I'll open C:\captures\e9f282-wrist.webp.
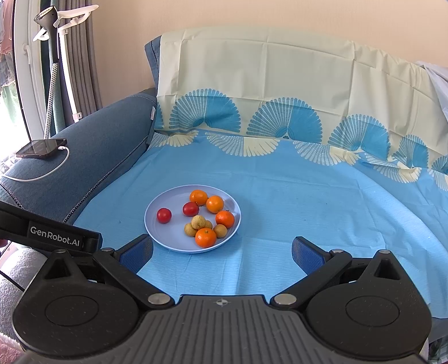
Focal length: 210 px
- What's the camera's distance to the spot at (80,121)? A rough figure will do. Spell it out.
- five hundred thirteen millimetres
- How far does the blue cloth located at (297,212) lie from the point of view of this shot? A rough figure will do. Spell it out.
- four hundred fifty-nine millimetres
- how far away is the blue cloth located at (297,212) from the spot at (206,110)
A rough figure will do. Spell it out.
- four hundred sixty-nine millimetres
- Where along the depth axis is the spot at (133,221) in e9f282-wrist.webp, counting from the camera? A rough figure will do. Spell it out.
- four hundred twenty-five millimetres
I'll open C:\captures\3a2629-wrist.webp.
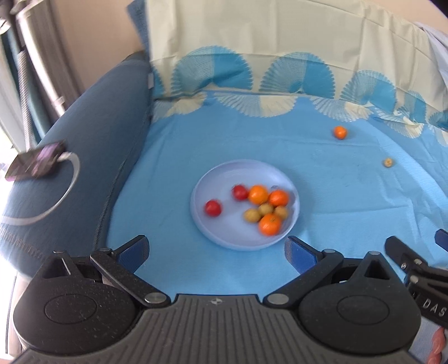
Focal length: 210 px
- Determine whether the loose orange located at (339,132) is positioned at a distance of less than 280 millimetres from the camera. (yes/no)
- no
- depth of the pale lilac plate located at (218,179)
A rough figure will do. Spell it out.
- four hundred twenty millimetres
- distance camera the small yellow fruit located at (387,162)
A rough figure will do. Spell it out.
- four hundred twenty-five millimetres
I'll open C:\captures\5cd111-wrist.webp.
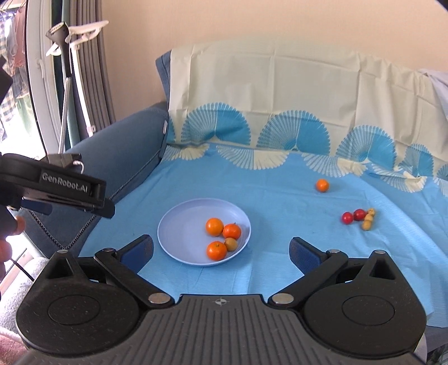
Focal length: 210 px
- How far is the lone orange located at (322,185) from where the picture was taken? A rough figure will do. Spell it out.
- five hundred thirty-nine millimetres
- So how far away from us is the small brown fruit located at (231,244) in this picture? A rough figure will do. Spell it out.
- three hundred ninety-two millimetres
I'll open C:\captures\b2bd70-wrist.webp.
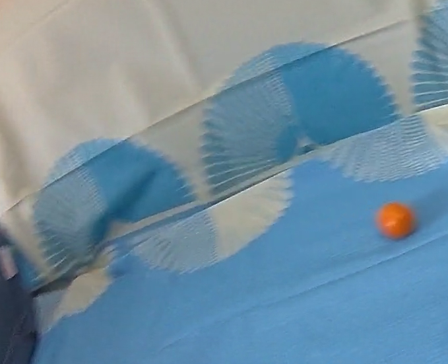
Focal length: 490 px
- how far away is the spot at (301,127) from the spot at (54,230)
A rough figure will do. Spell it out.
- three hundred ninety millimetres
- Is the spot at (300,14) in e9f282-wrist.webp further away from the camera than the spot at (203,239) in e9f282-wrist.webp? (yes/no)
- yes
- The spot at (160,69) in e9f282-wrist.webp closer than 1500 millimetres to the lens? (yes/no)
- yes
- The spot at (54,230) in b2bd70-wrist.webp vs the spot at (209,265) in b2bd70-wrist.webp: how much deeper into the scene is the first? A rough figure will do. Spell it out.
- one hundred twenty-two millimetres
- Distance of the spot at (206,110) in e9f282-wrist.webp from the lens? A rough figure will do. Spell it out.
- seven hundred twenty millimetres
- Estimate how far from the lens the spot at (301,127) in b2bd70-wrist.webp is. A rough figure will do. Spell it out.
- six hundred forty-four millimetres
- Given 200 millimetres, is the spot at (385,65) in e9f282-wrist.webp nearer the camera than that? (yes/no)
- no
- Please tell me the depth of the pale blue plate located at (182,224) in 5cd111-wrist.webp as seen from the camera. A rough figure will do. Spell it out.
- four hundred fifty-nine millimetres
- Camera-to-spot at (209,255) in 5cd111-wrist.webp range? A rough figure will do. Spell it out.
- three hundred seventy-four millimetres
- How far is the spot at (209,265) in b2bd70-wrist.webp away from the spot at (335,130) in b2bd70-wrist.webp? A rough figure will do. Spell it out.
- two hundred thirty-nine millimetres
